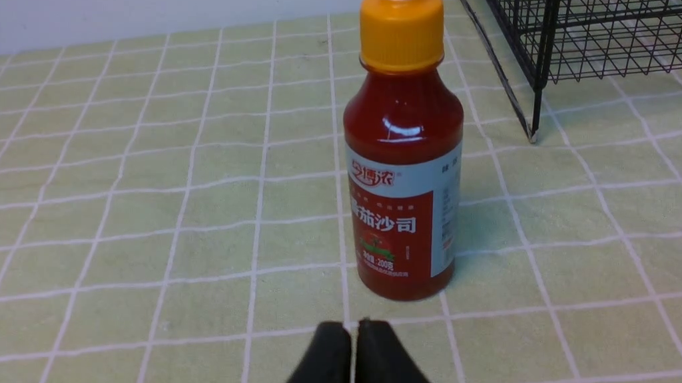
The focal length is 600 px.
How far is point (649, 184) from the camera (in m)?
0.339
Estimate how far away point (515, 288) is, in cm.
29.3
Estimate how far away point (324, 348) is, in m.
0.101
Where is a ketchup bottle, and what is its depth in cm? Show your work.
Position in the image: (403, 116)
Opposite edges: (345, 134), (461, 134)
Size in pixels = 461 - 345 = 116 px
Actual size ≈ 4.7 cm
Distance = focal length · actual size / size in pixels = 600 · 4.7 / 116 = 24.3 cm
